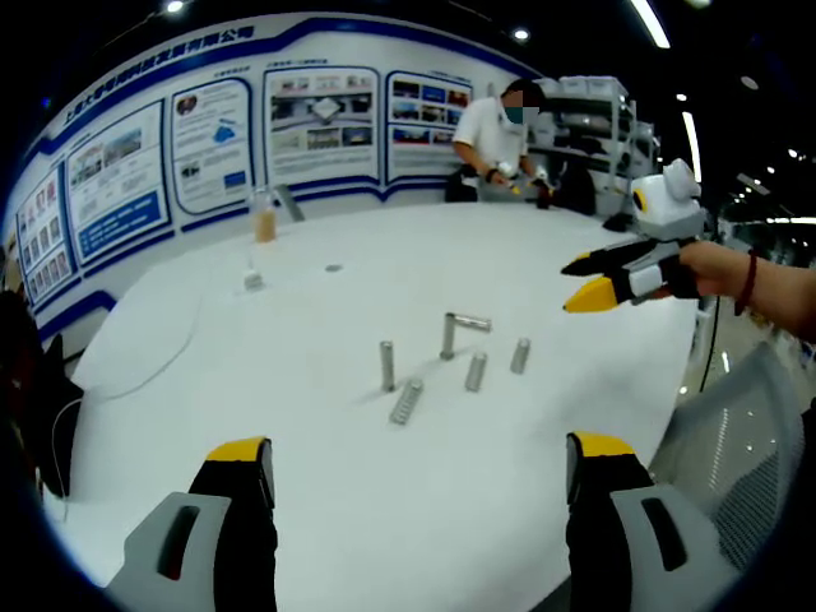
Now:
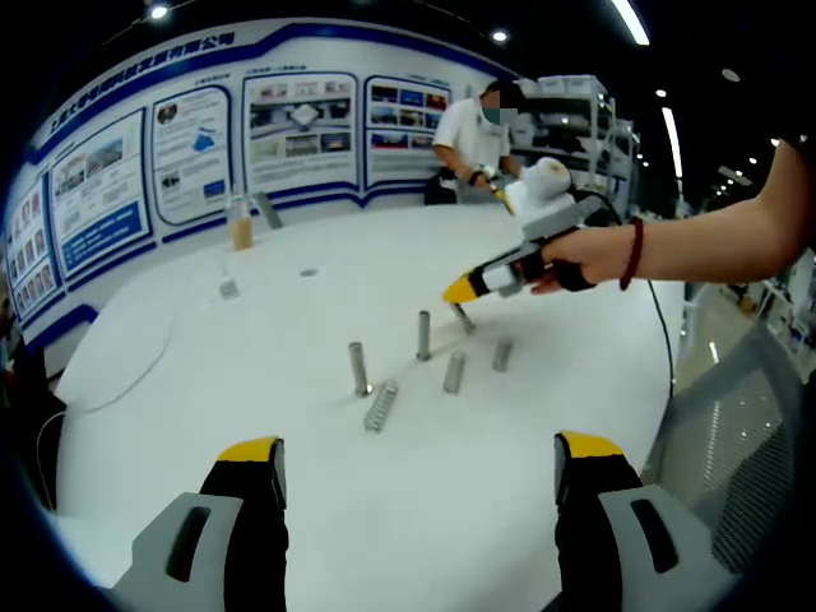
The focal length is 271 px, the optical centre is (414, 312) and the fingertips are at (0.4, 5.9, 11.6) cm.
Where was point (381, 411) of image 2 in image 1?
[406, 407]
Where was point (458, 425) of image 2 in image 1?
[478, 422]
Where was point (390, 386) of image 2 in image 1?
[415, 383]
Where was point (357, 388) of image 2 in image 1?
[384, 384]
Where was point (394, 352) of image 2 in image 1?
[419, 350]
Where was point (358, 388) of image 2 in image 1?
[385, 384]
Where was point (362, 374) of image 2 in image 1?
[390, 370]
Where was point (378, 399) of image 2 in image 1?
[403, 395]
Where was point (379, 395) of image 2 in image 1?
[404, 391]
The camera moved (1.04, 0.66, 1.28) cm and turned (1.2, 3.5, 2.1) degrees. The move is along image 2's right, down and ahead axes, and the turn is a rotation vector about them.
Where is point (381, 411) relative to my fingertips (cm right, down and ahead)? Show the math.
Same point in image 1: (406, 407)
Lens distortion: too large to triangulate
Estimated depth ≈ 22.8 cm
Right of the camera ≈ -2.9 cm
Down from the camera ≈ 8.8 cm
From the fingertips = (right, down, depth) − fingertips = (-2.9, 8.8, 22.8) − (0.4, 5.9, 11.6) = (-3.3, 2.9, 11.2) cm
Between the fingers? no
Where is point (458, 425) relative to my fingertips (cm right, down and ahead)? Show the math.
Same point in image 1: (478, 422)
Lens distortion: small
Corrected for the turn = (478, 422) rotated by (-1.2, -3.5, -2.1) degrees = (465, 425)
Shift in x = 465 − 458 = 7 px, too small to triangulate
Estimated depth ≈ 22.3 cm
Right of the camera ≈ 3.9 cm
Down from the camera ≈ 9.9 cm
From the fingertips = (right, down, depth) − fingertips = (3.9, 9.9, 22.3) − (0.4, 5.9, 11.6) = (3.5, 4.0, 10.7) cm
Between the fingers? no
